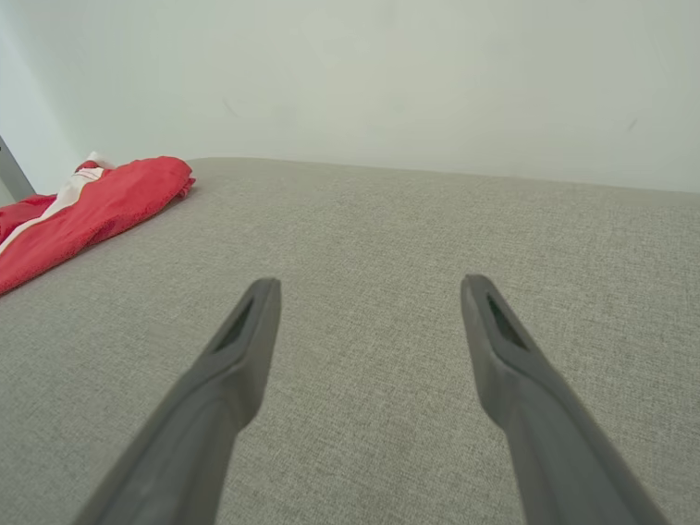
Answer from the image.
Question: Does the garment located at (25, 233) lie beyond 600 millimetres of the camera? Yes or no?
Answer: no

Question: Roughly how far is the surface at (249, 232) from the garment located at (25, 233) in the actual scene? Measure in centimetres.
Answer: approximately 23.7 centimetres

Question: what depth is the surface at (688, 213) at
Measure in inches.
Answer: approximately 11.1 inches

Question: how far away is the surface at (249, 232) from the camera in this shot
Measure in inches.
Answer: approximately 14.6 inches

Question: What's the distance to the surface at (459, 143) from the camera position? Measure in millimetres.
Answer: approximately 566 millimetres

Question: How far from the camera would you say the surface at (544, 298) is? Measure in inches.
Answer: approximately 9.3 inches

